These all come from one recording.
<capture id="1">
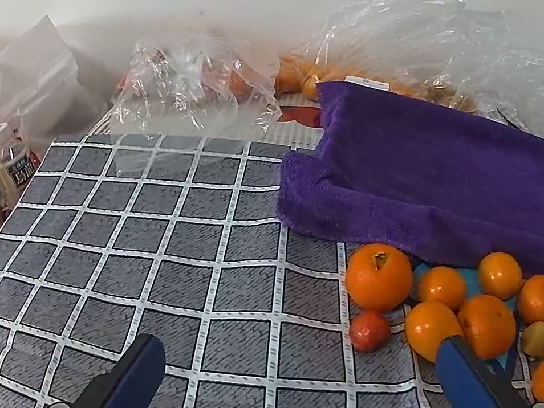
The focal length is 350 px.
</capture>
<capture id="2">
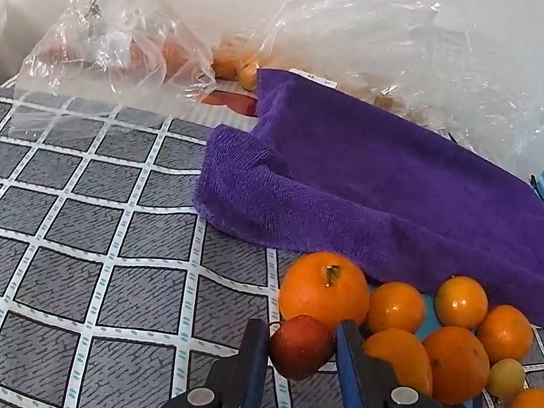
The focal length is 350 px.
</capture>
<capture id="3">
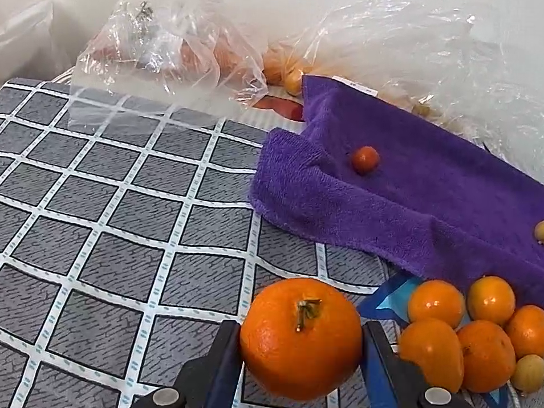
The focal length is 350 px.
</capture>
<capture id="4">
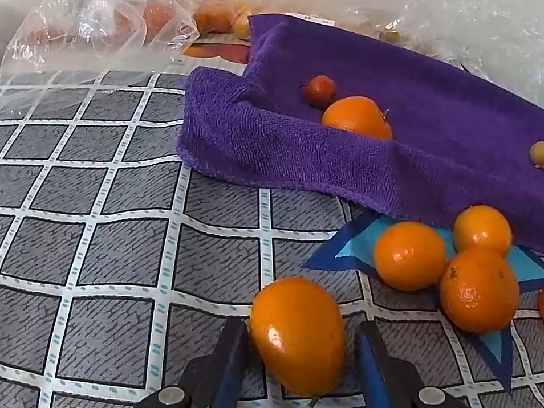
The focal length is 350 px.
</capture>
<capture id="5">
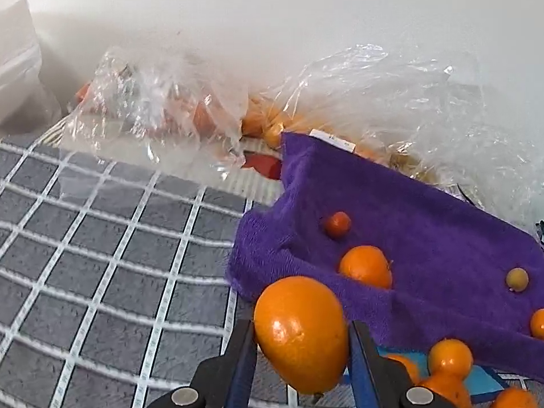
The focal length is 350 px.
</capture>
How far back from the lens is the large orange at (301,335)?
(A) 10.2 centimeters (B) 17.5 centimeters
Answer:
(A) 10.2 centimeters
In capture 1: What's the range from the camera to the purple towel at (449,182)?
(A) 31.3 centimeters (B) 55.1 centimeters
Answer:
(A) 31.3 centimeters
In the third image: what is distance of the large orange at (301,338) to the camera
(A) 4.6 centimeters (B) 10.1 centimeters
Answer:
(B) 10.1 centimeters
